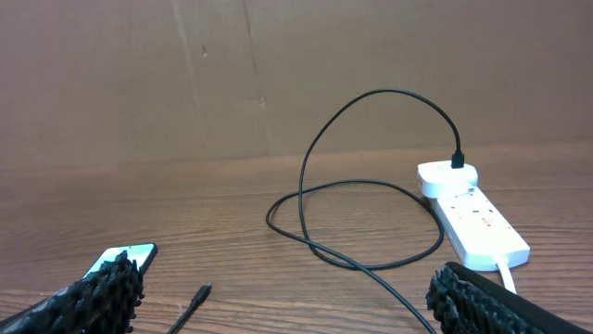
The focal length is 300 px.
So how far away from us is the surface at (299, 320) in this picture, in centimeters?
The depth is 28.5 centimeters.

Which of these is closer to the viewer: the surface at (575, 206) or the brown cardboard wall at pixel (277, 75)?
I'd say the surface at (575, 206).

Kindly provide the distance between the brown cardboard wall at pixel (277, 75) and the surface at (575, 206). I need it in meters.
Looks like 0.496 meters.

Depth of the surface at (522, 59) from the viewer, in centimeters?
51.1 centimeters, roughly.

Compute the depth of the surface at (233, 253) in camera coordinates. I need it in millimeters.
The surface at (233, 253) sits about 384 millimeters away.

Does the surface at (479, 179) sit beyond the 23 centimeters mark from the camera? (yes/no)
Yes.

